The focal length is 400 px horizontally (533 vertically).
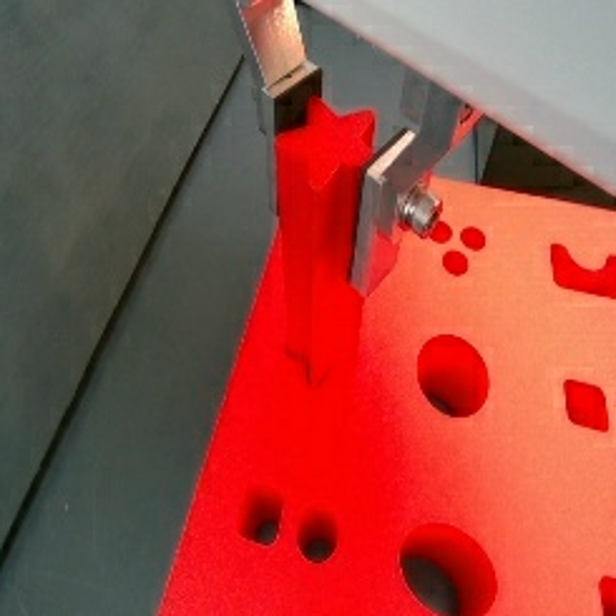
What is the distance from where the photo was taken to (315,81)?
129mm

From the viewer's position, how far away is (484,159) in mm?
327

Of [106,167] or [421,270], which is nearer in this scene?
[421,270]

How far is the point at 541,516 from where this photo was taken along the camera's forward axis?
0.166 m

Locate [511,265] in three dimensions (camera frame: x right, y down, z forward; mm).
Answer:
(118, -19, 228)

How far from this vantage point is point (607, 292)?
22.8cm

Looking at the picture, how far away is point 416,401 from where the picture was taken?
19.1 centimetres

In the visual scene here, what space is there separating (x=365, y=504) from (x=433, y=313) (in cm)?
8.7

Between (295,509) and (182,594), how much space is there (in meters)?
0.052

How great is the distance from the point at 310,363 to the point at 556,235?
0.170 m

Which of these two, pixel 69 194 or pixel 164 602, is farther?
pixel 69 194

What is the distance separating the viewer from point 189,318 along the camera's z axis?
0.281 m

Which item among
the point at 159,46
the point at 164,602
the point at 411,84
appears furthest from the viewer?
the point at 159,46

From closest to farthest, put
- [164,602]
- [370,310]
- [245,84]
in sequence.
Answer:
[164,602] < [370,310] < [245,84]

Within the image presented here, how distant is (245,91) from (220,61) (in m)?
0.037

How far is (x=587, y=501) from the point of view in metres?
0.168

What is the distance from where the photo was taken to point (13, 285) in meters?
0.229

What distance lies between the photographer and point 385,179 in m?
0.110

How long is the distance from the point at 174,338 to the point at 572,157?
0.251m

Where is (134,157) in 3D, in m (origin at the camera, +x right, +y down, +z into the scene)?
(-0.138, -0.090, 0.312)

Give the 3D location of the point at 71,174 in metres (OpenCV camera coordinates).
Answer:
(-0.162, -0.068, 0.265)

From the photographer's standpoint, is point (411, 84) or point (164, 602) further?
point (164, 602)

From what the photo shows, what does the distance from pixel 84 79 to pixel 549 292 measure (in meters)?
0.324
